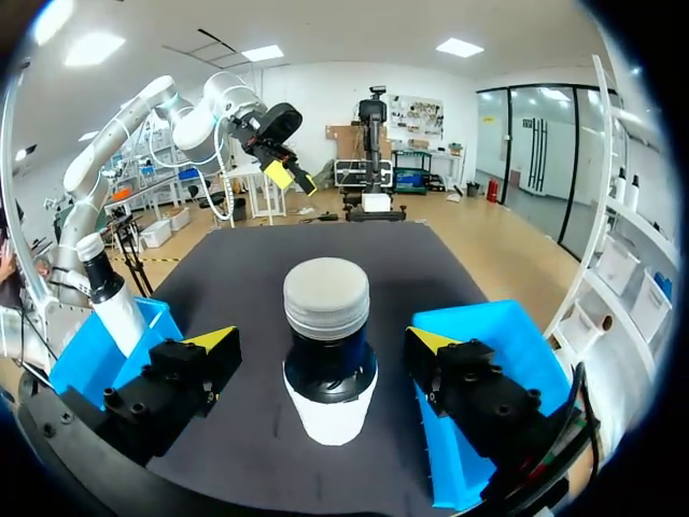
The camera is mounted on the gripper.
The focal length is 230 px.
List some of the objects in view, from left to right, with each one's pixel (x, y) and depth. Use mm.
white plastic bin: [158, 233]; 2277 mm
white plastic bin: [180, 220]; 2735 mm
blue plastic bin: [191, 172]; 3642 mm
black and white bottle: [331, 367]; 106 mm
cardboard box: [349, 140]; 3633 mm
cardboard box: [413, 143]; 3969 mm
red fire extinguisher: [493, 184]; 3436 mm

